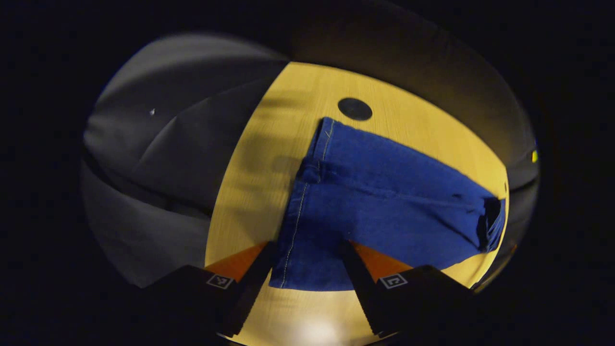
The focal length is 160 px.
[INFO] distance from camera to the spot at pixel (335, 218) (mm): 152
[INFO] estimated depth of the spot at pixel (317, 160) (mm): 171
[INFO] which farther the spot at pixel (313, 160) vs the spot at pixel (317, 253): spot at pixel (313, 160)
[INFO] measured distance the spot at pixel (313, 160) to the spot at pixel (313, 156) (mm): 6
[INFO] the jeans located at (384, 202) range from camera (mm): 161
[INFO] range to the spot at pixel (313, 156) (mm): 173
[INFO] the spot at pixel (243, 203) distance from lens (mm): 153
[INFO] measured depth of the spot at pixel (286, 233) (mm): 143
